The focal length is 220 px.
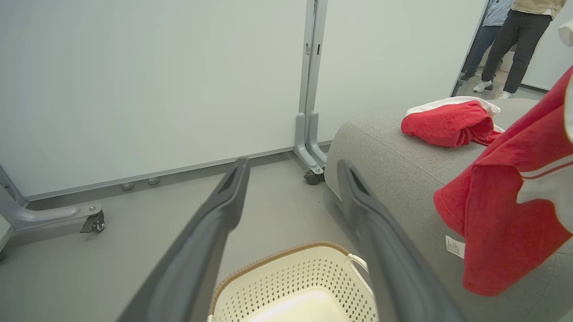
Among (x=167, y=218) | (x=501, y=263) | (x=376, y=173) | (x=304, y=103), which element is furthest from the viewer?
(x=304, y=103)

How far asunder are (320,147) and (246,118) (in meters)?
0.400

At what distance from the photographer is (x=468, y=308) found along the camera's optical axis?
0.342m

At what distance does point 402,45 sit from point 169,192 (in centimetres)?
116.0

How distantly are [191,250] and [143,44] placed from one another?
2.349 feet

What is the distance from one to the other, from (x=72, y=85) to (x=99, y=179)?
308 mm

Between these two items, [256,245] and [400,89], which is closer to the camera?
[256,245]

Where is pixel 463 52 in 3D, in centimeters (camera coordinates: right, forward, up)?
(97.8, 117.6, 55.9)

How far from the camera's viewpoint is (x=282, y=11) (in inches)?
27.45

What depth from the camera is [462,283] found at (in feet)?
1.149

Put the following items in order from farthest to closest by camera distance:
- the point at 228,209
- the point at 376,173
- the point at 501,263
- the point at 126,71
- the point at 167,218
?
the point at 167,218 → the point at 126,71 → the point at 376,173 → the point at 501,263 → the point at 228,209

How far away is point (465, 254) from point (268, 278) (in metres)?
0.356

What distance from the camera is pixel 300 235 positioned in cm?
67.8

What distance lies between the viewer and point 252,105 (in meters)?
0.811

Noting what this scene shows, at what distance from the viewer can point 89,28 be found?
516 mm

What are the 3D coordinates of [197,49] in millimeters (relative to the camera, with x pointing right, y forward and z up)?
(-270, 646, 311)

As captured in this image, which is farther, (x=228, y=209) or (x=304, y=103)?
(x=304, y=103)

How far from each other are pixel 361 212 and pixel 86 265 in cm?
78.7

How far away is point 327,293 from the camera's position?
518 mm

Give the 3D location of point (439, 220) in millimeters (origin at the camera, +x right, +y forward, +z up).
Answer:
(271, 381, -121)

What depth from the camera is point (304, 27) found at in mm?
753

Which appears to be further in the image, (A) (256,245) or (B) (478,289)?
(A) (256,245)

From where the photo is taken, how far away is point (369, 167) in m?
0.526
